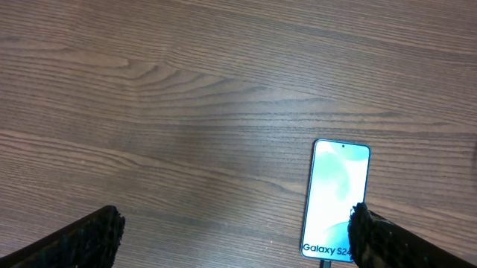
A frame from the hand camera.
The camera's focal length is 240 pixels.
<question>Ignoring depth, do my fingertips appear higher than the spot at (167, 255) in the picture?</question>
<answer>Yes</answer>
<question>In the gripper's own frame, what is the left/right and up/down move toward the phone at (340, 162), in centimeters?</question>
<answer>Right: 13.4 cm / down: 10.2 cm</answer>
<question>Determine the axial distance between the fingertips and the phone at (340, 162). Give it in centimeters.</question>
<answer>20.0 cm</answer>
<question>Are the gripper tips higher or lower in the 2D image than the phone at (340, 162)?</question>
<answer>Lower</answer>
